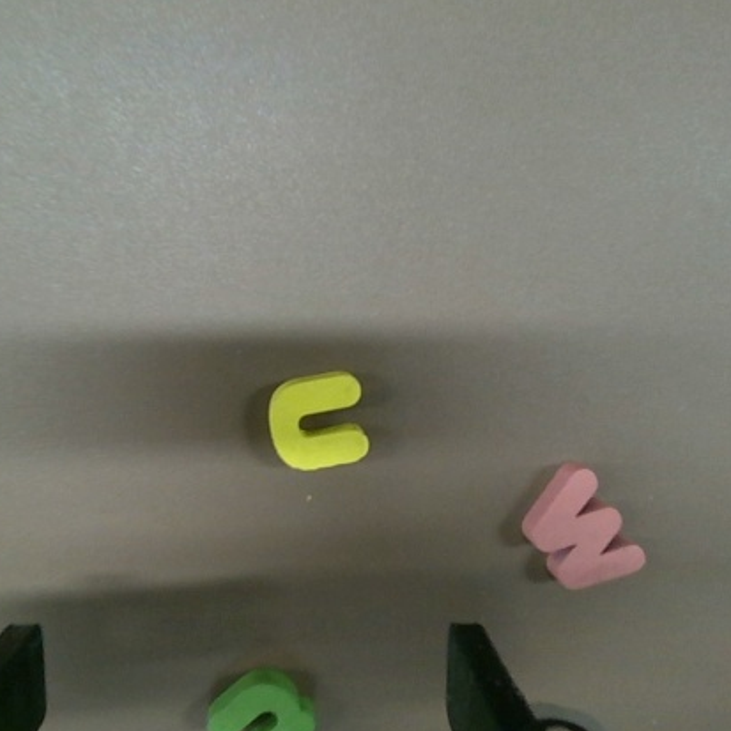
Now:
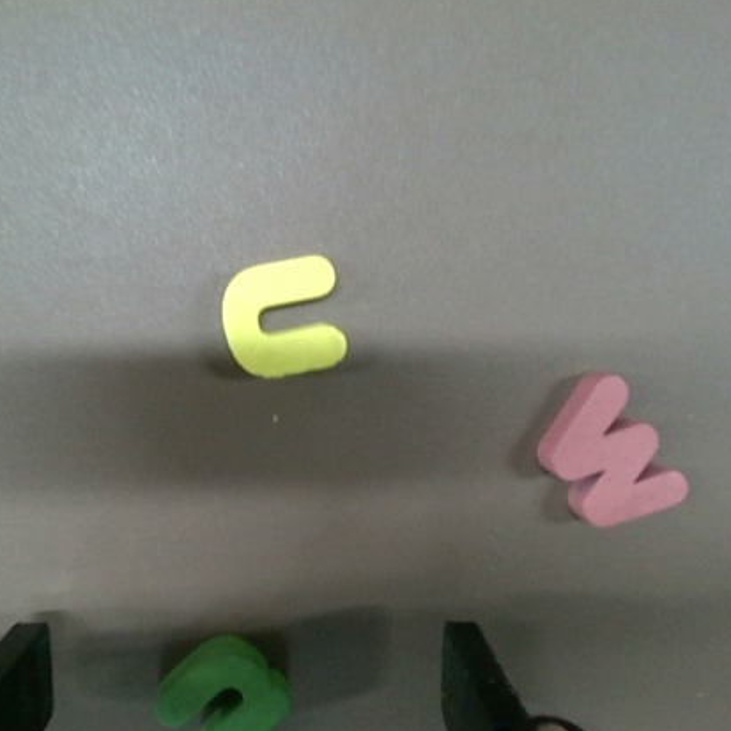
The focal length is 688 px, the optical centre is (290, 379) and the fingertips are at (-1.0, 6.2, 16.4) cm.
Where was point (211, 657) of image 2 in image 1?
[252, 686]
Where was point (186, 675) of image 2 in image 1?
[232, 699]
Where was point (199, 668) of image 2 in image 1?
[242, 694]
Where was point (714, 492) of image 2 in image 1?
[667, 562]
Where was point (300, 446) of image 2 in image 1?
[328, 519]
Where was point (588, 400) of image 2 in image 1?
[564, 488]
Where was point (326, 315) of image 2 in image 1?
[353, 420]
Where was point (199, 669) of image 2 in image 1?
[242, 696]
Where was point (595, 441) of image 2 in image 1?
[569, 521]
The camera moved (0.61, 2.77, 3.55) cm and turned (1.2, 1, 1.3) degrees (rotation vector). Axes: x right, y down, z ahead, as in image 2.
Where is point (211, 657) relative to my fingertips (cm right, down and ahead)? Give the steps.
Match in image 1: (252, 686)
Lens distortion: small
Corrected for the turn = (252, 686) rotated by (-1.2, -1, -1.3) degrees = (247, 705)
Parallax in y = 705 - 657 = 48 px
Pixels from centre = 705 - 379 = 326 px
Depth = (focal length * move down - pixels from centre * move ahead) / parallax = (688 * 2.77 - 326 * 3.55) / 48 = (1905.76 - 1157.3) / 48 = 748.46 / 48 = 15.6 cm
Right of the camera = (x - centre x) * depth / focal length = (211 - 290) * 15.6 / 688 = -1.8 cm
Down from the camera = (y - centre y) * depth / focal length = (657 - 379) * 15.6 / 688 = 6.3 cm
Offset = (right, down, depth) - fingertips = (-1.8, 6.3, 15.6) - (-1.0, 6.2, 16.4) = (-0.8, 0.1, -0.8) cm
Between the fingers? yes
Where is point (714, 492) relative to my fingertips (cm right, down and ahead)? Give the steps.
Match in image 1: (667, 562)
Lens distortion: small
Corrected for the turn = (667, 562) rotated by (-1.2, -1, -1.3) degrees = (658, 567)
Parallax in y = 567 - 492 = 75 px
Pixels from centre = 567 - 379 = 188 px
Depth = (focal length * move down - pixels from centre * move ahead) / parallax = (688 * 2.77 - 188 * 3.55) / 75 = (1905.76 - 667.4) / 75 = 1238.36 / 75 = 16.5 cm
Right of the camera ~ 10.3 cm
Down from the camera ~ 2.8 cm
Offset = (right, down, depth) - fingertips = (10.3, 2.8, 16.5) - (-1.0, 6.2, 16.4) = (11.3, -3.4, 0.1) cm
Between the fingers? no
